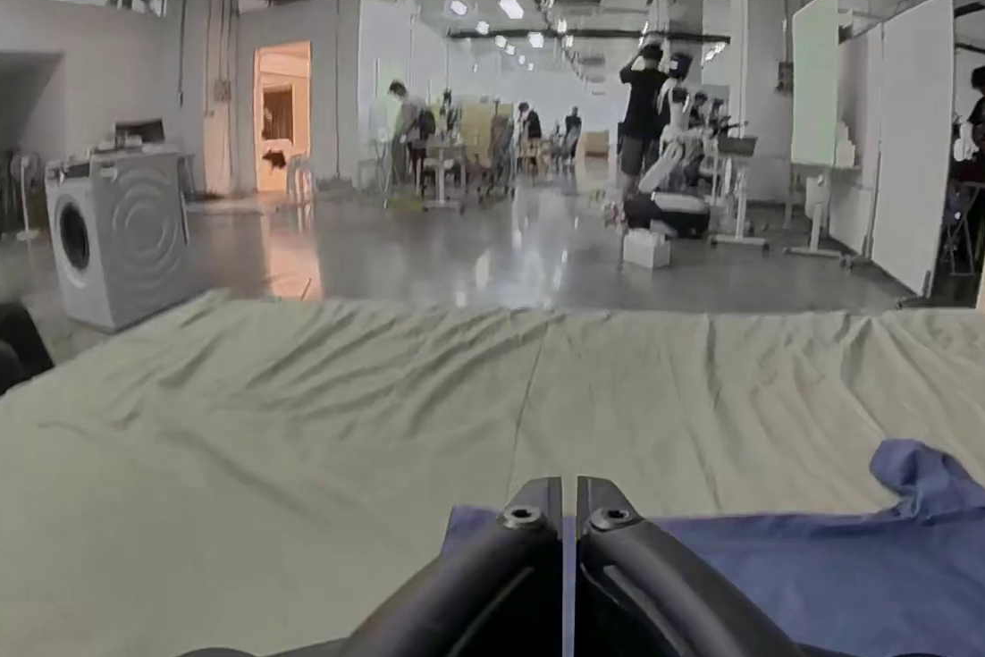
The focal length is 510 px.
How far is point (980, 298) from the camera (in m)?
1.033
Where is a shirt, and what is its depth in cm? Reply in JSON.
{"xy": [642, 122], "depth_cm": 432.2}
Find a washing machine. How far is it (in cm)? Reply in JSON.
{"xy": [135, 284], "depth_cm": 188.4}
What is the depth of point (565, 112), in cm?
703.4
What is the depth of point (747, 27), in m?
5.328
